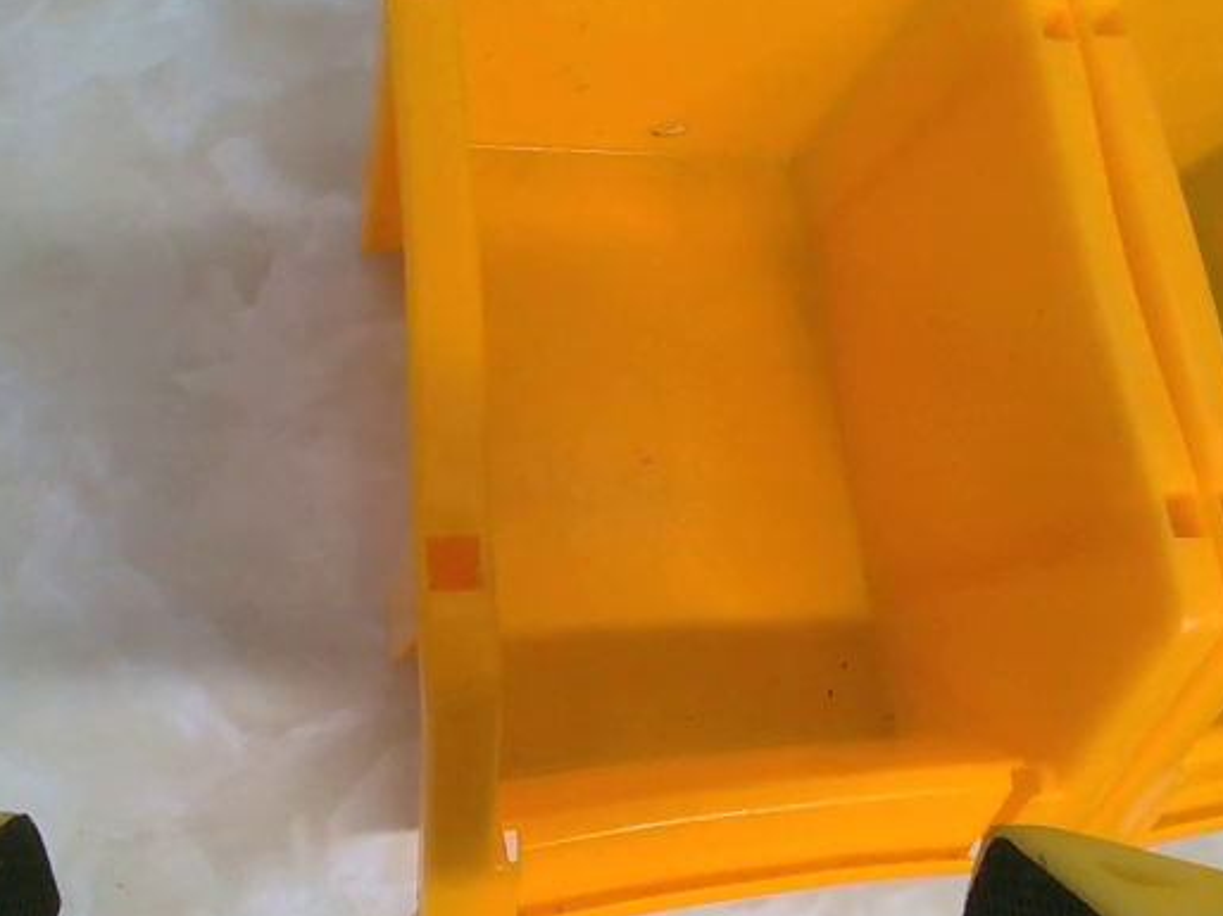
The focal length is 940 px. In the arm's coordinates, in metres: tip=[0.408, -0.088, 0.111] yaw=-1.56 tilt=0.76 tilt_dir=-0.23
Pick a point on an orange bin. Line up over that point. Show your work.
Orange bin: pixel (672, 424)
Spot straight below the gripper: (435, 844)
Offset right in the picture: about 0.059 m
Offset up in the picture: about 0.088 m
Picture right, in the arm's axes = (cos(yaw), sin(yaw)) = (cos(-1.56), sin(-1.56)) = (0.011, -1.000)
Picture up, in the arm's axes = (-sin(yaw), cos(yaw)) = (1.000, 0.011)
Move = offset right * picture right + offset up * picture up = 0.059 * (0.011, -1.000) + 0.088 * (1.000, 0.011) = (0.089, -0.058) m
New position = tip + move = (0.408, -0.088) + (0.089, -0.058) = (0.497, -0.146) m
Distance to move = sqrt(0.089^2 + (-0.058)^2) = 0.106 m
Lined up before the move (within 0.02 m)? 0.106 >= 0.02, so no
